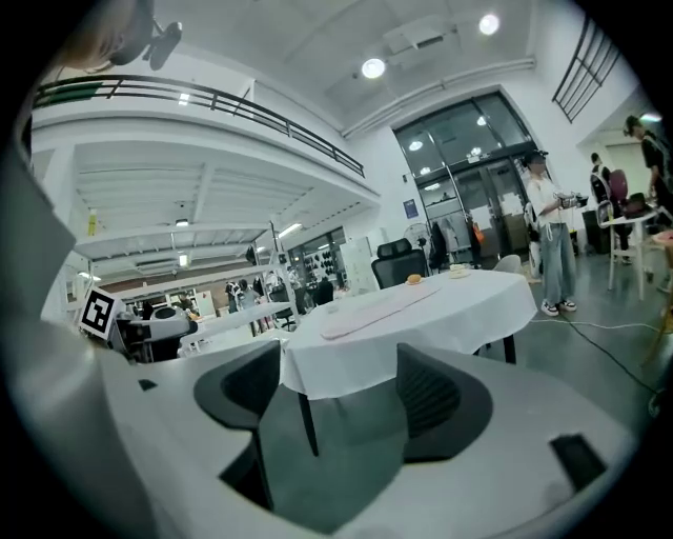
The distance between the lens and the point at <338, 193> is 3.08 m.
The point at <281, 264> is at a depth of 1.61 m.
The point at <477, 205> lies at roughly 3.01 m from the camera.
Relative to the camera, the point at <481, 259> is deeper than the point at <283, 404> by 2.01 m.
The camera depth at the point at <385, 157> is 3.93 m.
